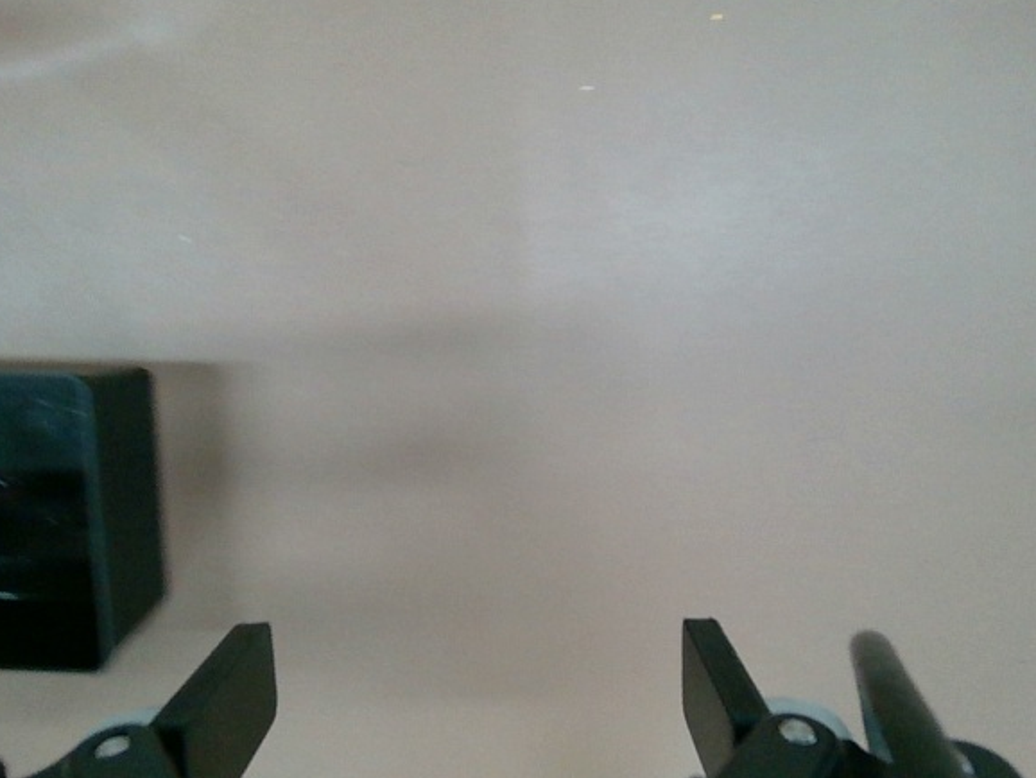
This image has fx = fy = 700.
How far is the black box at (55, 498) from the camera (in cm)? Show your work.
Physical size ≈ 25.0 cm
Edge pixels: (55, 371), (55, 669)
Size in the image = 669 − 371 = 298 px
Distance = focal length × physical size ÷ size in the image = 700 × 25.0 ÷ 298 = 58.7 cm
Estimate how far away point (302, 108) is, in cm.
56.8
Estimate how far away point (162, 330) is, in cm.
60.5
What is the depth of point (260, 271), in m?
0.592
